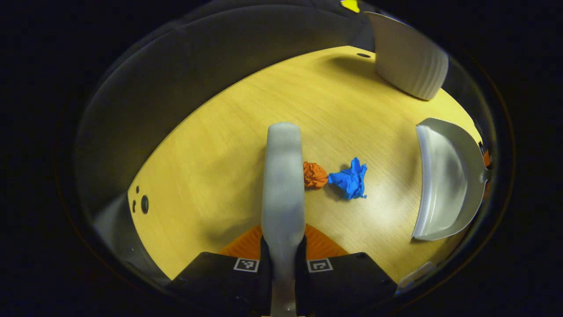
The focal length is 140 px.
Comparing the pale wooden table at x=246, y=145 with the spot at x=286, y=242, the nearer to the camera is the spot at x=286, y=242.
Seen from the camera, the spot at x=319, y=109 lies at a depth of 21 cm.
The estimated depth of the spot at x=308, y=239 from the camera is 10 cm.
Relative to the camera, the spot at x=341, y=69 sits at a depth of 25 cm.
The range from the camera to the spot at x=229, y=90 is 29 cm.
